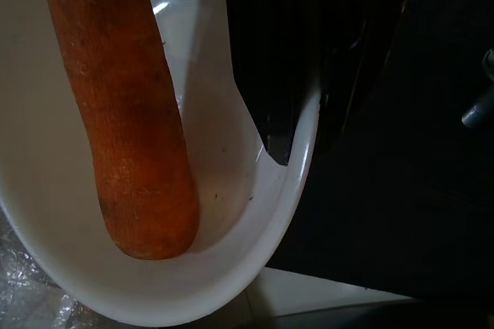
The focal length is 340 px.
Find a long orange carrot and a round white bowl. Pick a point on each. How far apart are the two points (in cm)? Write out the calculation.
Long orange carrot: at (133, 121), depth ~ 10.1 cm
Round white bowl: at (209, 283), depth ~ 10.5 cm
Difference in the image plane ~ 5.5 cm
Depth difference = 10.5 - 10.1 = 0.4 cm
Total distance = sqrt(difference in the image plane**2 + depth difference**2) = sqrt(5.5**2 + 0.4**2) = 5.5 cm
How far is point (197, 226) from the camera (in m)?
0.12
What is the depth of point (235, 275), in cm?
9.5
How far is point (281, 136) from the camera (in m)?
0.08
